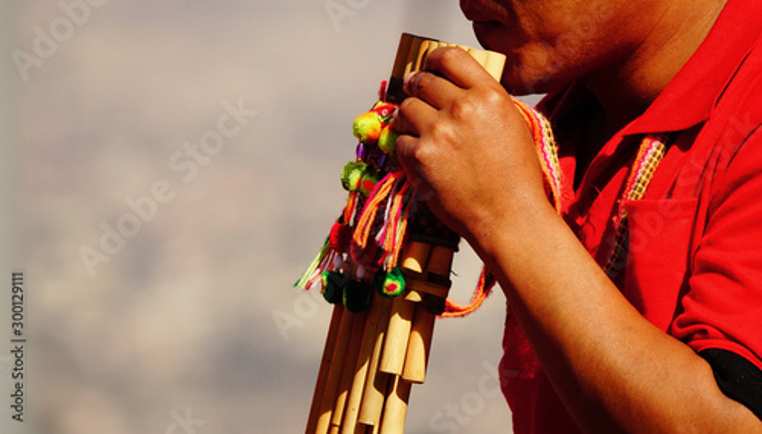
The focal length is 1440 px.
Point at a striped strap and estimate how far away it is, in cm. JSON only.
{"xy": [634, 194], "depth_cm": 114.7}
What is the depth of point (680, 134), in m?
1.15
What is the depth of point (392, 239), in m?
1.19
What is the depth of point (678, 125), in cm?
113.9
